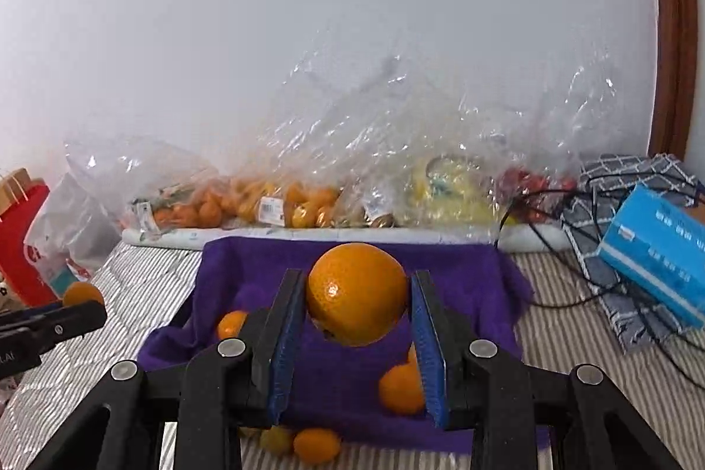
Q1. Would you say the orange @ (x=358, y=290) is wider than 0.8in?
A1. yes

Q2. How distant is the purple towel @ (x=479, y=282) from the orange @ (x=358, y=290)? Reply in plain English.
A2. Approximately 10.9in.

Q3. The purple towel @ (x=479, y=282) — depth? Reply in plain English.
A3. Approximately 13.5in.

Q4. Guess how far the blue tissue box @ (x=651, y=242) is from the lens. Reply in plain English.
A4. The blue tissue box @ (x=651, y=242) sits about 10.1in away.

